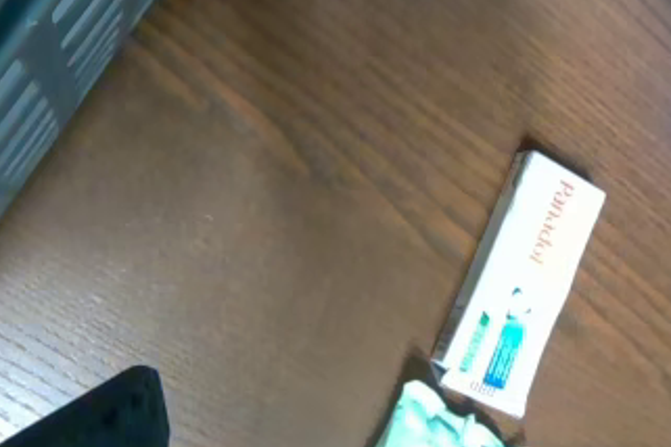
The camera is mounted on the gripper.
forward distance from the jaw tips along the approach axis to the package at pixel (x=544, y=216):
24 centimetres
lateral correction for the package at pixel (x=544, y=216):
Right
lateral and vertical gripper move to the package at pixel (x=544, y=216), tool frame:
Right by 6 centimetres, down by 11 centimetres
